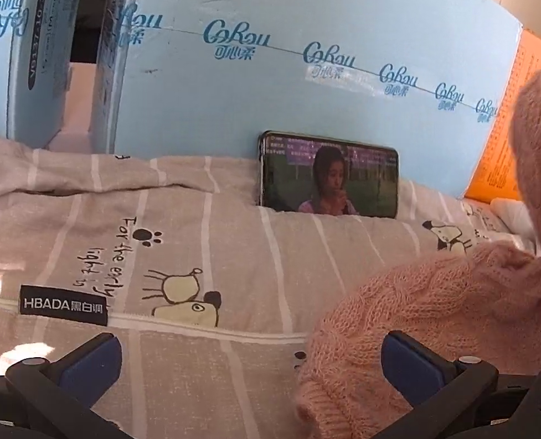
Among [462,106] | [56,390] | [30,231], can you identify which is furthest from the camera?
[462,106]

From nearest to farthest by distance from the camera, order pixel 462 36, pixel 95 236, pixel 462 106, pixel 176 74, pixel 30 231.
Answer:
pixel 30 231
pixel 95 236
pixel 176 74
pixel 462 36
pixel 462 106

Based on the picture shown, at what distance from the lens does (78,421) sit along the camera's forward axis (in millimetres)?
66

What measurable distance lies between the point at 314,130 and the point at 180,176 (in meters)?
0.136

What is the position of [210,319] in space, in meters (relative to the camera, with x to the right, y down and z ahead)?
(-0.032, 0.053, 0.213)

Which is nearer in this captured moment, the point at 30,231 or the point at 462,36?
the point at 30,231

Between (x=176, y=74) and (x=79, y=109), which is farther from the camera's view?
(x=79, y=109)

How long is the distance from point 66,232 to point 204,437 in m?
0.157

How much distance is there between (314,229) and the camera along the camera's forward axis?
326mm

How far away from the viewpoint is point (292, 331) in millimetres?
222

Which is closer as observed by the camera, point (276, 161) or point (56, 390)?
point (56, 390)

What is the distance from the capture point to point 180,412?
0.155 meters

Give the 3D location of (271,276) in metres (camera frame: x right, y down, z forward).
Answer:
(0.000, 0.036, 0.261)

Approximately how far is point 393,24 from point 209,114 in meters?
0.200

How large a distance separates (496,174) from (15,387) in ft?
2.254

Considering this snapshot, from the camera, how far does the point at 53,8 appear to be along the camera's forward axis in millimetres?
300

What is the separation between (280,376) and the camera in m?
0.189

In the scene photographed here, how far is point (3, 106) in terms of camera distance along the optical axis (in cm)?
26.1

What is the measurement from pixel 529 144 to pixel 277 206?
0.219 m

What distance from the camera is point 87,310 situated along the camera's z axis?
0.187 m

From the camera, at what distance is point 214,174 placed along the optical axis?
1.102ft

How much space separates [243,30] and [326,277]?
197 mm

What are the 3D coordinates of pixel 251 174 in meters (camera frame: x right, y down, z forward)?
(-0.016, -0.039, 0.355)
